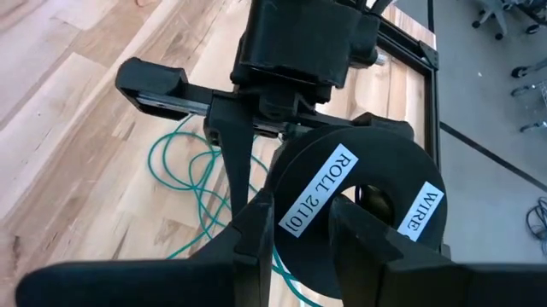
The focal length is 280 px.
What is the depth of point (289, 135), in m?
0.179
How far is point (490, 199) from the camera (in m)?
1.876
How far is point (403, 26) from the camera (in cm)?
67.8
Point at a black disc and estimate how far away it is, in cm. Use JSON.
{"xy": [394, 167], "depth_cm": 11.0}
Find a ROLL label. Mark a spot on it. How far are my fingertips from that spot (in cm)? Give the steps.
Where the fingertips would meet: at (302, 201), depth ≈ 10.9 cm
ROLL label: at (340, 162), depth ≈ 10.8 cm
Forward = object depth - fingertip depth = 10.8 - 10.9 = -0.1 cm
Right of the fingertips ≈ 1.5 cm
Down from the fingertips ≈ -1.5 cm
Straight-line distance = √(forward² + right² + down²) = √((-0.1)² + 1.5² + (-1.5)²) = 2.1 cm
